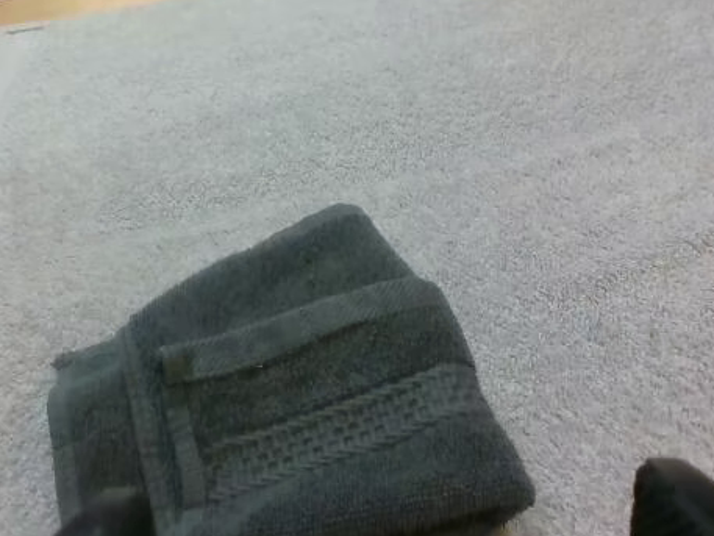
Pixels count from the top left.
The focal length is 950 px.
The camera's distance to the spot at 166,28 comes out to 49.6 cm.
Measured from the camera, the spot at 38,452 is 31.9 cm away.
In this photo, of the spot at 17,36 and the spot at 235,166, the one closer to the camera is the spot at 235,166.
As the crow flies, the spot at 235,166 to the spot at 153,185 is 3.6 cm.
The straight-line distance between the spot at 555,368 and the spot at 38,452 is 17.6 cm.
